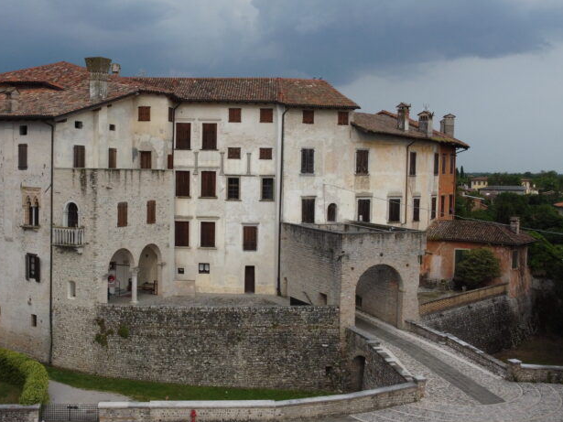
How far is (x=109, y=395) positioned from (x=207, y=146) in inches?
608

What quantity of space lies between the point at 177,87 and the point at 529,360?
2504 cm

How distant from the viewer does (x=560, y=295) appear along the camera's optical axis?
40319mm

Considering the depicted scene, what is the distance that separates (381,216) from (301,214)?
5509mm

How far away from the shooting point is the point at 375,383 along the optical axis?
86.5ft

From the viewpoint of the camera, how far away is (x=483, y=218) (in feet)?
230

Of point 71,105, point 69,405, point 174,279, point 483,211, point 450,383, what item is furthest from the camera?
point 483,211

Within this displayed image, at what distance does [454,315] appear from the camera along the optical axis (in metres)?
35.7

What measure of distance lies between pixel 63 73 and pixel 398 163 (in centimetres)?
2086

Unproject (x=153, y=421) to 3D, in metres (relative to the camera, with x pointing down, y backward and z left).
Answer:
(6.64, -19.77, 4.04)

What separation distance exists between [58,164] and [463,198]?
60.1 metres

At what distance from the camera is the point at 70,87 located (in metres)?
32.5

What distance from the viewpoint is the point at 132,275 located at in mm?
31208

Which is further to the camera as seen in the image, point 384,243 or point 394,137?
point 394,137

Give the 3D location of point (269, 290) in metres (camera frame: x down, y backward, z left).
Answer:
(4.60, -36.80, 0.72)

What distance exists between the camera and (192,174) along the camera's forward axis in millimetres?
36225

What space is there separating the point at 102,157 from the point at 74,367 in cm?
1021

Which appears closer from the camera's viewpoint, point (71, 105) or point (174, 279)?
point (71, 105)

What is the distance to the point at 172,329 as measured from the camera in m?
28.5

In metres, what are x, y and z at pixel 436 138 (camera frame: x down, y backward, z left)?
(-4.74, -42.47, -10.05)

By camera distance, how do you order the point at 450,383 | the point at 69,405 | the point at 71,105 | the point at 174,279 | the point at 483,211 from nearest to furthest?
the point at 69,405, the point at 450,383, the point at 71,105, the point at 174,279, the point at 483,211

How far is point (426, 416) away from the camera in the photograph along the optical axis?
824 inches

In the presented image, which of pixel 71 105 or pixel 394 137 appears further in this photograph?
pixel 394 137
